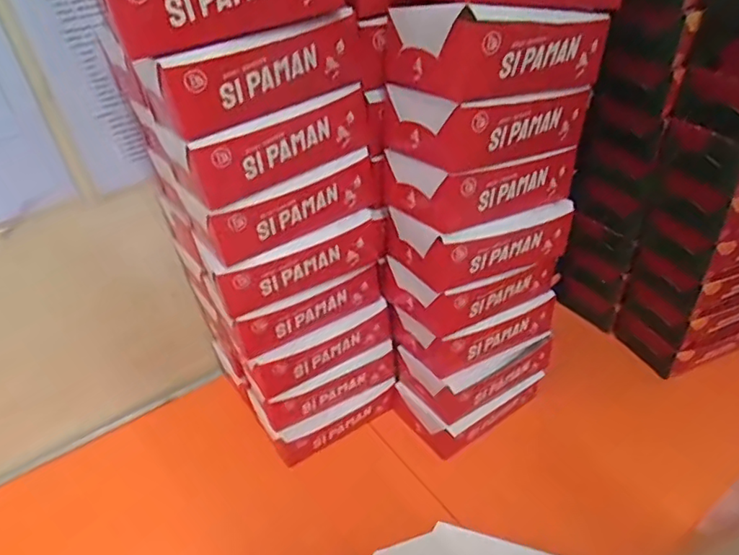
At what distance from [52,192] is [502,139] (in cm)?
50.0

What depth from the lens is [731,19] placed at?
564mm

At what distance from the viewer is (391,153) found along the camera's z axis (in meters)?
0.583

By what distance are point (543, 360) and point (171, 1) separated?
1.885 feet

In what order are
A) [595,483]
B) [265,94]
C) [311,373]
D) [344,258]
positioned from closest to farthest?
[265,94], [344,258], [311,373], [595,483]

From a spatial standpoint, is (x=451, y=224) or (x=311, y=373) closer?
(x=451, y=224)

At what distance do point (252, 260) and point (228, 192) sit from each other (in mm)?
78

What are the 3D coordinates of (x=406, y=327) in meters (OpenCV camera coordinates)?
(0.045, 0.062, 0.682)

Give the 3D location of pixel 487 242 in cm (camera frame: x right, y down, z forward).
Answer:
(12.1, -3.5, 57.0)

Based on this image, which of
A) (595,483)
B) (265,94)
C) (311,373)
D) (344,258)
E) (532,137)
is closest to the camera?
(265,94)

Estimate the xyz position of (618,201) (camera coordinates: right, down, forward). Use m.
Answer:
(0.351, -0.106, 0.778)

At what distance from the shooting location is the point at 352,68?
53.1 cm

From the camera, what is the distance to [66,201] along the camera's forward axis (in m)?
0.661

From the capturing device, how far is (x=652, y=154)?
0.692 meters

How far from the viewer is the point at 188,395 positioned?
843 millimetres

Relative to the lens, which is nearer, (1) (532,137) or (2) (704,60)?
(1) (532,137)

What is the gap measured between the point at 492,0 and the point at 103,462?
2.474 feet

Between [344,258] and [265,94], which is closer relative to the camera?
[265,94]

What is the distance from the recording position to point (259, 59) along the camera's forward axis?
0.469 m

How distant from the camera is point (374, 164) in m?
0.600

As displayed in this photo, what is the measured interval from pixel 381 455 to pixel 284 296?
28.7 centimetres

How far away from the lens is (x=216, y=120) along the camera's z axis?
0.477 m

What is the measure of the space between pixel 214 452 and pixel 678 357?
67.3cm
